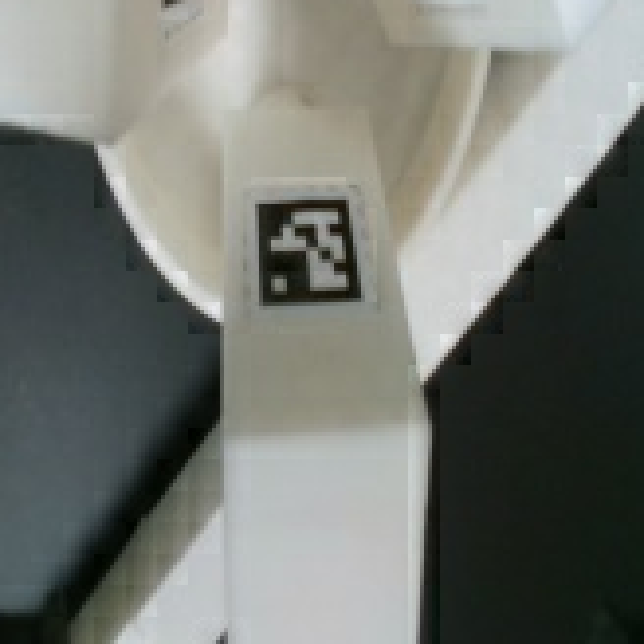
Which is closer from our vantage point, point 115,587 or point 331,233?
point 331,233

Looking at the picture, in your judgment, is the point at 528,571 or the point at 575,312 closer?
the point at 575,312

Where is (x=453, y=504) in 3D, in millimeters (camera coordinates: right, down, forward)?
(47, 37, 225)

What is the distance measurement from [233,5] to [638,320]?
0.15 metres

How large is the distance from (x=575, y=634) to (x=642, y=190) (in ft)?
0.33

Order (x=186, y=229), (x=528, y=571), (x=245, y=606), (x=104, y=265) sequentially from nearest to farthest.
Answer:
(x=245, y=606)
(x=186, y=229)
(x=104, y=265)
(x=528, y=571)

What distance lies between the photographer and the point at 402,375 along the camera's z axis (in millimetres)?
109

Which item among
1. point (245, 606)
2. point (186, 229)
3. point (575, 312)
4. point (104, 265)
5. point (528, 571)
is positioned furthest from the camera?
point (528, 571)

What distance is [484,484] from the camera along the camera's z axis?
224 mm

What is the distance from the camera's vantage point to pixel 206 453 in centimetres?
20.0

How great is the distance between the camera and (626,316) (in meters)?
0.21

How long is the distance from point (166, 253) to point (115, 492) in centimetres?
7.5

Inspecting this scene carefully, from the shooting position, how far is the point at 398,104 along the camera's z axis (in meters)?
0.17

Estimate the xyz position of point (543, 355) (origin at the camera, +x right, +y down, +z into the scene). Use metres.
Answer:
(0.075, 0.006, 0.214)

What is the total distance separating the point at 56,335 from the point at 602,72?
0.528 feet

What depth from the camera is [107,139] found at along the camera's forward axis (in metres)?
0.09

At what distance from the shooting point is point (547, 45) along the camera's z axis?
98mm

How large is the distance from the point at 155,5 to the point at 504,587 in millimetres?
189

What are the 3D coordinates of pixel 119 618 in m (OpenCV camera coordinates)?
(-0.063, 0.052, 0.190)

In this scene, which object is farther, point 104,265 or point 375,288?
point 104,265

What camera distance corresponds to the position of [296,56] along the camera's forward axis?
16.9 cm

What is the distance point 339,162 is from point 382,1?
0.02 meters

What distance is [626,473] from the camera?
0.23 metres
